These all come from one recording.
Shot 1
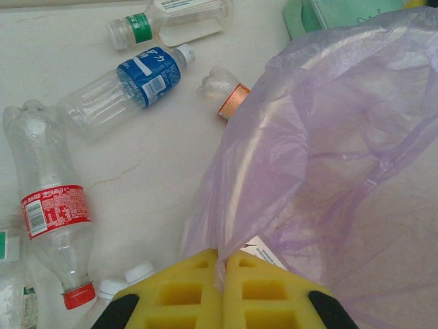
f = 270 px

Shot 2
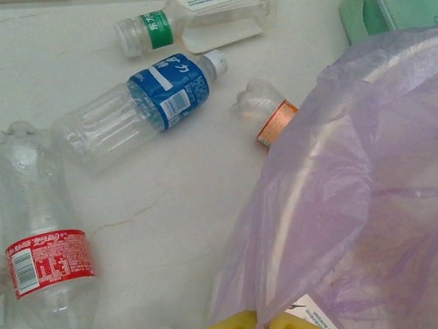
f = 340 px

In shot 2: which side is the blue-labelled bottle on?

Left.

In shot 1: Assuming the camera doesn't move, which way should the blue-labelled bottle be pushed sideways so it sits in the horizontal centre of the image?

Right.

